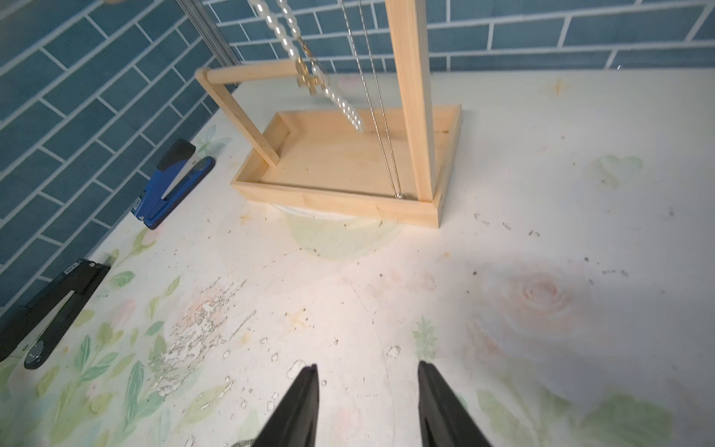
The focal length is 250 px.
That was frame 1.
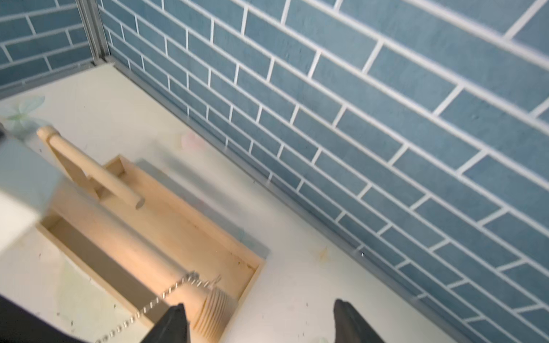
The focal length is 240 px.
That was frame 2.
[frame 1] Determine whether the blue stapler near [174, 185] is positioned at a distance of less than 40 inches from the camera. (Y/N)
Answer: Y.
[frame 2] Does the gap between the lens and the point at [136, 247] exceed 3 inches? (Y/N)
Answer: Y.
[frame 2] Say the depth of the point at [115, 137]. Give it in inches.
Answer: 18.3 inches.
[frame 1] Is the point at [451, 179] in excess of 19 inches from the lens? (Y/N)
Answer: N.
